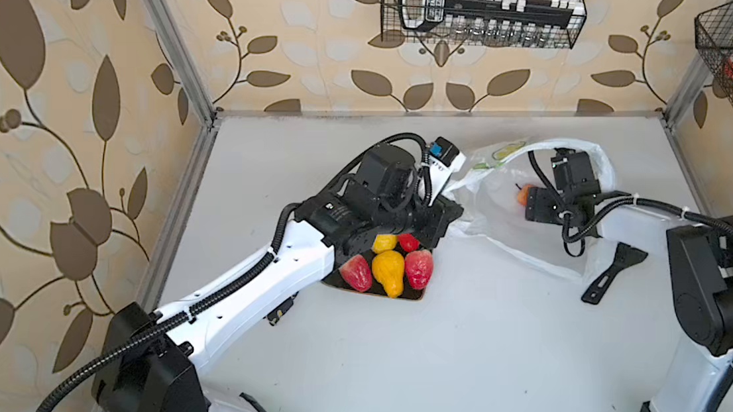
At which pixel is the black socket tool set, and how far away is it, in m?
(506, 12), 0.838 m
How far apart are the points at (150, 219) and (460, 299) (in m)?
0.63
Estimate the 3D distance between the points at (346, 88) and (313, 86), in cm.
8.0
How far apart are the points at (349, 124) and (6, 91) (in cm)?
68.9
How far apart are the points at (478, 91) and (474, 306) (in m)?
0.55
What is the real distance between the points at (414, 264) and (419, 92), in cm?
47.5
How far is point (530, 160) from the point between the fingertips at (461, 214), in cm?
15.9
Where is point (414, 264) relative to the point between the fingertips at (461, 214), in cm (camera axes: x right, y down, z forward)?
-7.3, 10.9, 14.5
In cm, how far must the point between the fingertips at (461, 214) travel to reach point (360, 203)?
22.2
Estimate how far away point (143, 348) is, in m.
0.47
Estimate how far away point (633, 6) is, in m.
1.03
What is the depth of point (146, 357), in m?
0.48
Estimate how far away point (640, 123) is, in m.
1.22
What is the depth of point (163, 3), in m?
1.03
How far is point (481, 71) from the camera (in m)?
1.17
